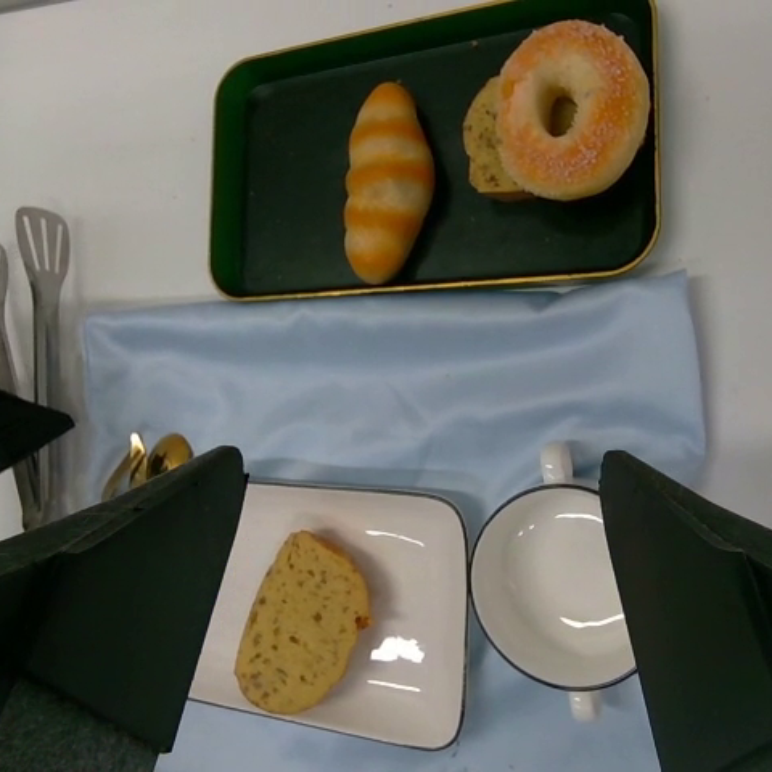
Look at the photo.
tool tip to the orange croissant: 29.3 centimetres.
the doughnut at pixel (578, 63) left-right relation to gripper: Right.
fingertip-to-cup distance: 24.9 centimetres.
